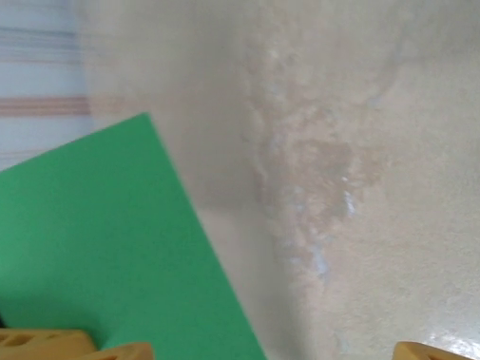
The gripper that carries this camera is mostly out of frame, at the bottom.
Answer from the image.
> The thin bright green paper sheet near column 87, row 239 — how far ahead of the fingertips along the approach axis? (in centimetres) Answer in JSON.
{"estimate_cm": 8.5}
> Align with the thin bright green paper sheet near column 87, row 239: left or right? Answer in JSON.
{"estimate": "left"}
